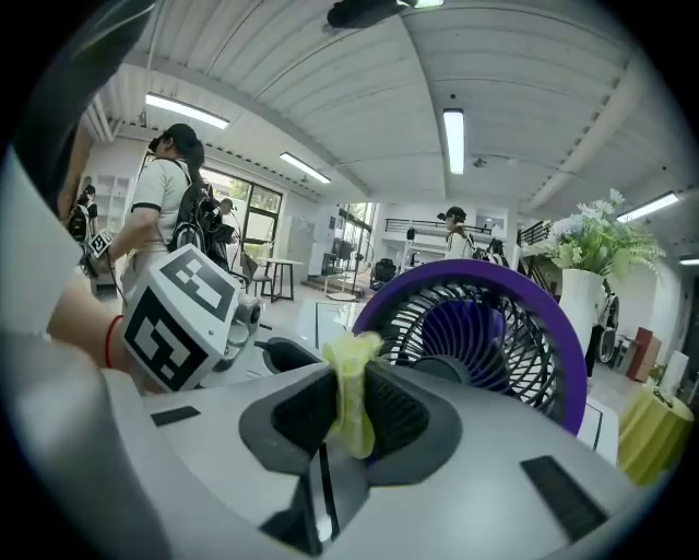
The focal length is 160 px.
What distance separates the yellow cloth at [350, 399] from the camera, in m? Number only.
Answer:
0.09
